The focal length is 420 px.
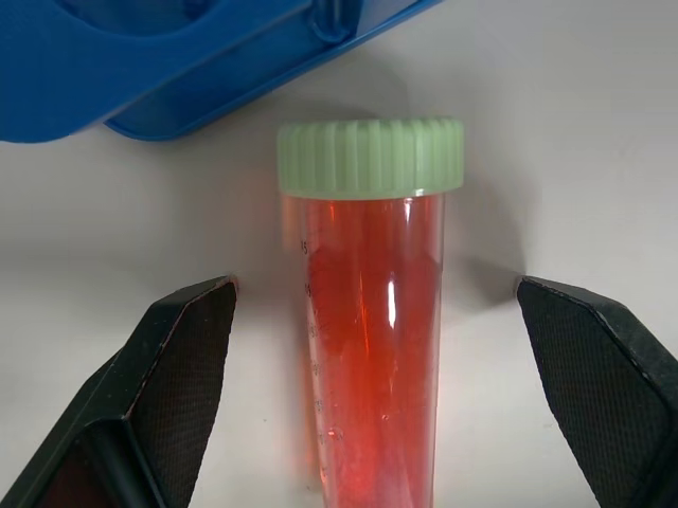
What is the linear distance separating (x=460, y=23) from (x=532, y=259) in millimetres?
60

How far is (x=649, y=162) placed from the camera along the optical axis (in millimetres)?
103

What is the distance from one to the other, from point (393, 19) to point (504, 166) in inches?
1.69

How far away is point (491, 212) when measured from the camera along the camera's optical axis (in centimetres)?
10.5

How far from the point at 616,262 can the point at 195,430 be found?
0.355ft

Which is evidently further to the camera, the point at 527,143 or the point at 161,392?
the point at 527,143

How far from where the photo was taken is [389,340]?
8.8 cm

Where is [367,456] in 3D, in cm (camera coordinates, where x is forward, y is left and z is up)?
(9.8, -0.6, -4.8)

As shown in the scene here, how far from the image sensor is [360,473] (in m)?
0.100

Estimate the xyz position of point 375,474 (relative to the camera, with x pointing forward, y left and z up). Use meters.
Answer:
(0.099, -0.008, -0.052)

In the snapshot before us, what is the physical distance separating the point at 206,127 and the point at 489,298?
3.29 inches

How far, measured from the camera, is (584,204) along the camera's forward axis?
0.105 meters

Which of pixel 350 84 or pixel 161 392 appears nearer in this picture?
pixel 161 392

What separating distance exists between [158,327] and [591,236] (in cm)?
10.3

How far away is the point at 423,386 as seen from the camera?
3.83 inches

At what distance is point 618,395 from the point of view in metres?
0.065

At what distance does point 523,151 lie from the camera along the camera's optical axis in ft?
0.334

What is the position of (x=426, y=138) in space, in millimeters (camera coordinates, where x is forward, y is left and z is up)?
(74, -15, 20)

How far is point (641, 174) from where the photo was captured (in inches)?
4.09

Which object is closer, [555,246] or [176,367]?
[176,367]

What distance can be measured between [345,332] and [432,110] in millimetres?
55
